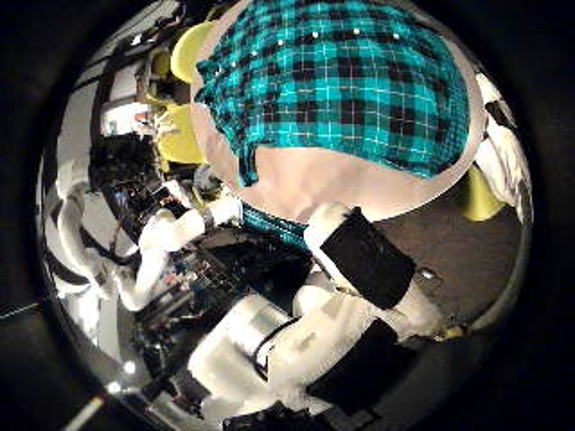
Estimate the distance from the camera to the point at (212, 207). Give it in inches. 19
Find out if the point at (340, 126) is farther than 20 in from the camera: Nope.
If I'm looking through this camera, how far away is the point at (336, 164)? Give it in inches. 9
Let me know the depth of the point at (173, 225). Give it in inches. 14
